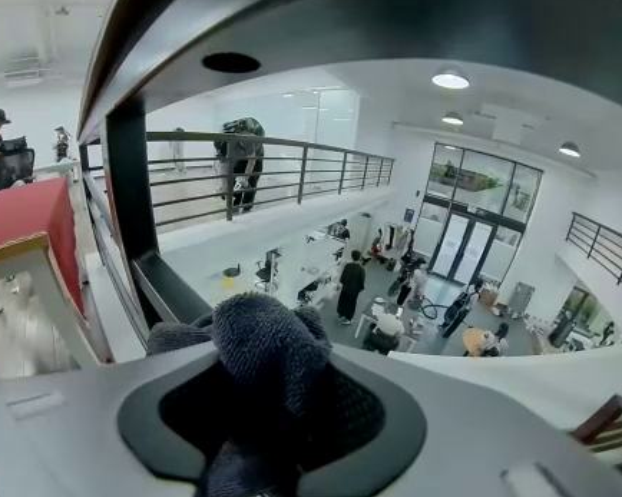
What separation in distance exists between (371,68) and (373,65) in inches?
3.07

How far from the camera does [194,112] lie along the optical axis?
566.5cm

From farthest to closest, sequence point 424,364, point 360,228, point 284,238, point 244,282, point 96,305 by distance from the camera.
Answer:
point 360,228 > point 244,282 > point 284,238 > point 424,364 > point 96,305

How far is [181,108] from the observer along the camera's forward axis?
5.315 meters

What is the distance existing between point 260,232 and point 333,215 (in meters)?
1.670

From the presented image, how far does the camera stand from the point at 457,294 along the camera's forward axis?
612.7 centimetres

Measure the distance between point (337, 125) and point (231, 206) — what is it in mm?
3368

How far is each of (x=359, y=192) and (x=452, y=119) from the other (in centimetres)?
277.2

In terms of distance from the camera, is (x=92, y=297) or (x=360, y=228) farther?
(x=360, y=228)

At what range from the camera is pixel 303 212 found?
2.764 m

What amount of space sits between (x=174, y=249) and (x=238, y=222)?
77.9 centimetres

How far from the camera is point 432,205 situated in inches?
250.10

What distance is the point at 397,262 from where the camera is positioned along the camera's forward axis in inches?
275.30

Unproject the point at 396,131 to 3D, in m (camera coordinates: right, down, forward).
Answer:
(2.658, -3.488, 5.965)

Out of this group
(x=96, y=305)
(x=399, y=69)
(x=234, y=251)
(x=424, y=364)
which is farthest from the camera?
(x=399, y=69)

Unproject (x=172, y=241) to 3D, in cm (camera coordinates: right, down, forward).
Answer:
(-109.8, -5.2, 151.3)

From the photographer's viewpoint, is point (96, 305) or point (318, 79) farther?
point (318, 79)

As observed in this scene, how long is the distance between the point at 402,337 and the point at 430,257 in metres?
4.168

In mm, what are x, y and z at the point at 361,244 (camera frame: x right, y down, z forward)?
(1784, -146, 7602)

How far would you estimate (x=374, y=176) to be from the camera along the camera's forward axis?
5476mm

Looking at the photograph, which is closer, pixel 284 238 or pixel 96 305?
pixel 96 305

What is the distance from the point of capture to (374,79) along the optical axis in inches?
138.49

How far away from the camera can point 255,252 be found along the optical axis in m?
2.299
